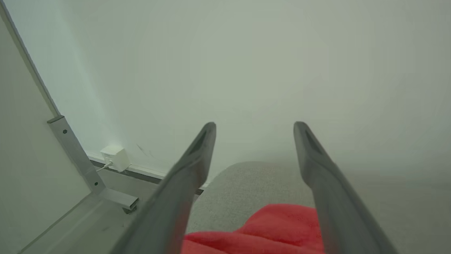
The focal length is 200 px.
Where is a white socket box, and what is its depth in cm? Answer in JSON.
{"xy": [114, 157], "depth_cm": 75.5}
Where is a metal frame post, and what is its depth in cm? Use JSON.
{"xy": [75, 154], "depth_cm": 62.7}
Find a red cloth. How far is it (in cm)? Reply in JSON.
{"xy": [268, 231], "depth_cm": 21.1}
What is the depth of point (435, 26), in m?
0.310
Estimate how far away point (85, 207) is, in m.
0.741
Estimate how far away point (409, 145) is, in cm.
39.8
